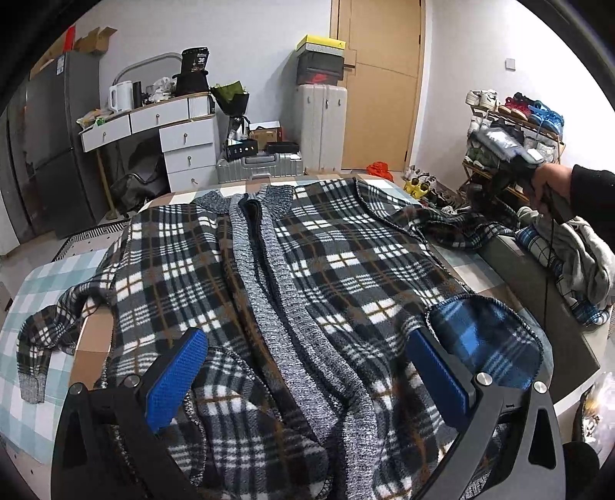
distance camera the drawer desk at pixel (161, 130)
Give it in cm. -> Its depth is about 100.0 centimeters.
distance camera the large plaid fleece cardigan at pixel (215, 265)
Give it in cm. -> Its depth is about 28.4 centimeters.
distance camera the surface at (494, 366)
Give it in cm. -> Its depth is about 15.4 centimeters.
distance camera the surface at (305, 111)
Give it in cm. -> Its depth is about 116.1 centimeters.
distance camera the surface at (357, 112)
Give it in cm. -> Its depth is about 161.8 centimeters.
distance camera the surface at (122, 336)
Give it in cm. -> Its depth is about 19.3 centimeters.
